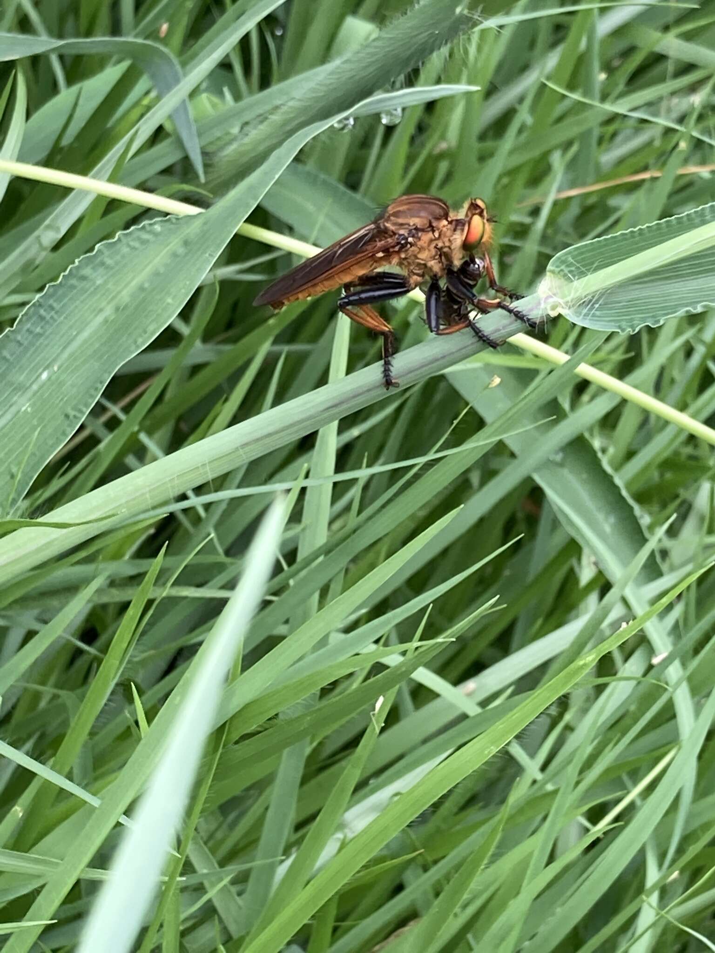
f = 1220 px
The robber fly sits 0.138m from the camera.
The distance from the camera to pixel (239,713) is 0.097m.
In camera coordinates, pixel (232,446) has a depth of 0.094m.
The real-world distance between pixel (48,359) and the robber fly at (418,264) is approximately 0.050m.
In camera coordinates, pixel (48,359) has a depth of 0.102m.
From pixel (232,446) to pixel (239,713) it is 0.021m.
